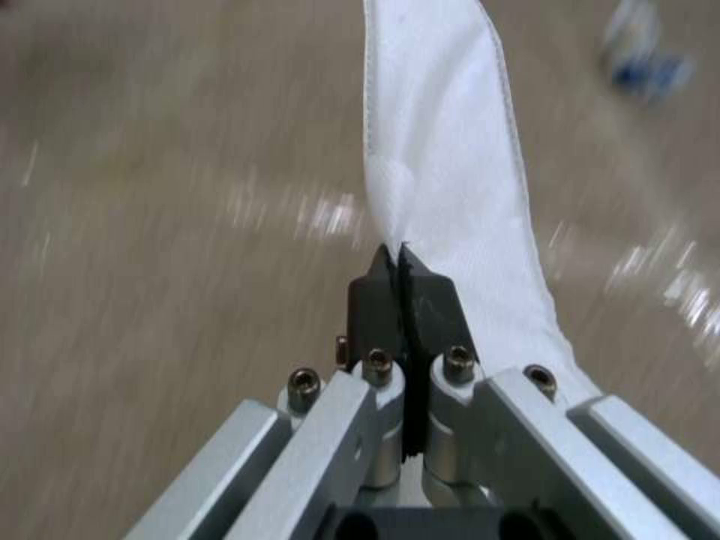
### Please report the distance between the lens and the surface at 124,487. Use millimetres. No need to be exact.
245

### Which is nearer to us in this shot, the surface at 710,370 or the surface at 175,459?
surface at 175,459

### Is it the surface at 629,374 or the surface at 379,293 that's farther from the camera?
surface at 629,374

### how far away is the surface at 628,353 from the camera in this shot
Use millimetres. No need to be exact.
349

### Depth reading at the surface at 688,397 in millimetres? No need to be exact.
330

